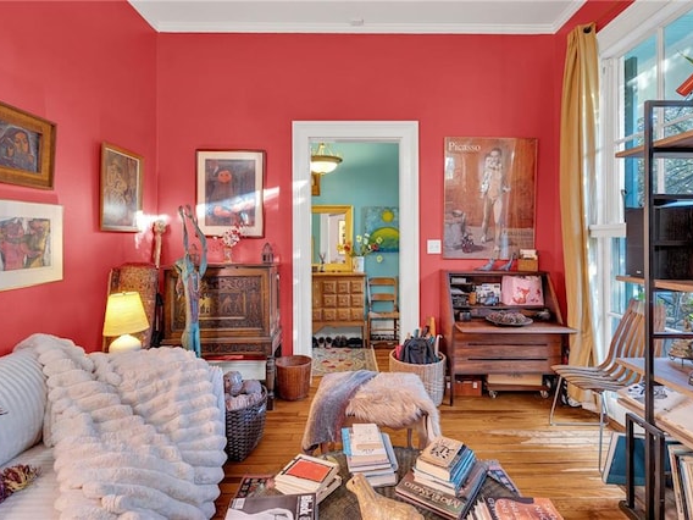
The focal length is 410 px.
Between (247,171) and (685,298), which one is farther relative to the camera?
(247,171)

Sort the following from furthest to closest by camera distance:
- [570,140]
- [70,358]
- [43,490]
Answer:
[570,140], [70,358], [43,490]

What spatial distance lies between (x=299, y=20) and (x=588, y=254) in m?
2.91

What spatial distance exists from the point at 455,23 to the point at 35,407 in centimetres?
377

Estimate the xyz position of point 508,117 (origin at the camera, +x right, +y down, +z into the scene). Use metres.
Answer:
(1.38, -1.21, 3.44)

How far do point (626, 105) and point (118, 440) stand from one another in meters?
3.54

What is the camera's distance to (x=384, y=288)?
5443 mm

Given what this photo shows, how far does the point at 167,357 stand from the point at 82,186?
1255mm

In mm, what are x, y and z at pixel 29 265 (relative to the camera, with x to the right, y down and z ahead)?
(-1608, 28, 2105)

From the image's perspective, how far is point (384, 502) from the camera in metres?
1.11

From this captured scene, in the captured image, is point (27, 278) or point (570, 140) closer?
point (27, 278)

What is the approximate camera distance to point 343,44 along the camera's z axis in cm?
345

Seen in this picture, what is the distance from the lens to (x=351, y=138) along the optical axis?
347 centimetres

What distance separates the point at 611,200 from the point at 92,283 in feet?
11.8

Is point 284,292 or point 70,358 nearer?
point 70,358

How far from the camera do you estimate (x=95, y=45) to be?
106 inches

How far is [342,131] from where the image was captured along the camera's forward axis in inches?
135

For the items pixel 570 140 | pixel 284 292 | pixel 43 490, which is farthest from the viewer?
pixel 284 292

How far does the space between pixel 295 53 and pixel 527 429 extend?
3.40 m

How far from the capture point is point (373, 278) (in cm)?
534

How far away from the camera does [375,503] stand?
1108mm

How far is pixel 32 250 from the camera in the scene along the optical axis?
211 cm

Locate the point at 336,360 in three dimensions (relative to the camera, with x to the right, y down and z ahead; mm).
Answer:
(-107, 1062, 4300)
